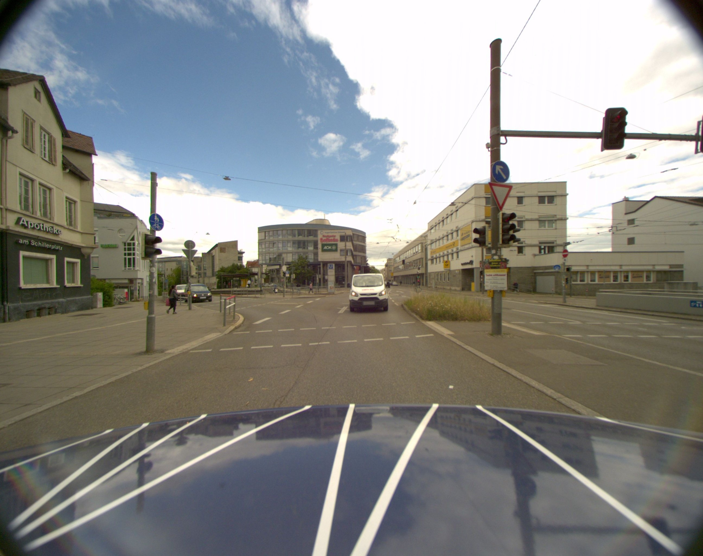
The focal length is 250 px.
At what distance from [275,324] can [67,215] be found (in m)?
17.0

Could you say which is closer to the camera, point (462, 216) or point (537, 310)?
point (537, 310)

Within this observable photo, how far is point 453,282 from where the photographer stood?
4259cm

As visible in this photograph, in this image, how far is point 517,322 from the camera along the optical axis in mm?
9529

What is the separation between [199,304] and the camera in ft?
71.4

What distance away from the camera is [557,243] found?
3348cm

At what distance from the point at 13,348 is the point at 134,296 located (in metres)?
33.0

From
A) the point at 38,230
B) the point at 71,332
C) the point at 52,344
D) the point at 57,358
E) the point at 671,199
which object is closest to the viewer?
the point at 57,358

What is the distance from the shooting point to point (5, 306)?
11111 mm

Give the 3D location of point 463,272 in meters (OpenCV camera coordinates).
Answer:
(17.43, -1.23, 38.88)

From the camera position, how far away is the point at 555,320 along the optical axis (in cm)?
1002

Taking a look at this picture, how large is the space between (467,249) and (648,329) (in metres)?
30.1

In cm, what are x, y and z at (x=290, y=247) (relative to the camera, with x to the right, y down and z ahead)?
(-1798, -950, 7060)

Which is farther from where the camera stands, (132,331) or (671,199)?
(671,199)

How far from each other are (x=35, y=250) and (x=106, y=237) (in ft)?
74.1

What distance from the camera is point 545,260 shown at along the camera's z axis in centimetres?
3213

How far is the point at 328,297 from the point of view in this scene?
25055 mm

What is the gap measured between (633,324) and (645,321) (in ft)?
5.92

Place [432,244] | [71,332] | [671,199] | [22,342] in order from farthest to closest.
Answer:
1. [432,244]
2. [671,199]
3. [71,332]
4. [22,342]

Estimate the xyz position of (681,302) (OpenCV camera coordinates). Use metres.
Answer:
(15.18, 0.98, 11.42)

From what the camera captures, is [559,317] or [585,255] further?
[585,255]

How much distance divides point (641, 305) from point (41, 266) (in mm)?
32188

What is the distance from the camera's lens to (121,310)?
17564 millimetres
